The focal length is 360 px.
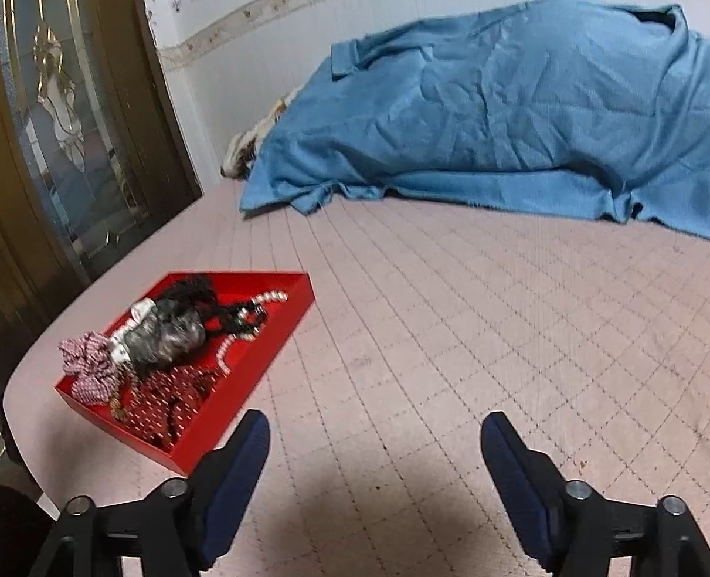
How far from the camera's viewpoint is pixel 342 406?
0.27 m

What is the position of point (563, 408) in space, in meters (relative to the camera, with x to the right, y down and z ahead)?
(0.150, 0.084, 0.217)

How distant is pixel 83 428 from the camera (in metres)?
0.29

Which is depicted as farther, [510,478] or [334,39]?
[334,39]

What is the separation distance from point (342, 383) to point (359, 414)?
0.123ft

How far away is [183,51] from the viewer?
1039mm

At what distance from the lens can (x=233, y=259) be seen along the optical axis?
54.0cm

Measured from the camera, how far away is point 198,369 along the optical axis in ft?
0.94

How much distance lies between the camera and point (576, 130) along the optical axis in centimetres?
43.2

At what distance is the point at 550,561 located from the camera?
0.05 m

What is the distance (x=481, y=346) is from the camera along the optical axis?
29.0 centimetres

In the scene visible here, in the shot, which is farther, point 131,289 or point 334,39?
point 334,39

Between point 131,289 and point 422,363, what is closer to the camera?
point 422,363

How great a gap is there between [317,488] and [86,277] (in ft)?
3.68

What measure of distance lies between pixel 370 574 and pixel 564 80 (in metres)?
0.63

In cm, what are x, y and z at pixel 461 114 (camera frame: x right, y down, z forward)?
(16.6, -28.6, 51.7)

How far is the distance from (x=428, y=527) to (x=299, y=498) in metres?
0.09

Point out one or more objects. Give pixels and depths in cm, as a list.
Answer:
- blue blanket [498,109]: 48.3 cm
- pink quilted bed [498,338]: 29.3 cm
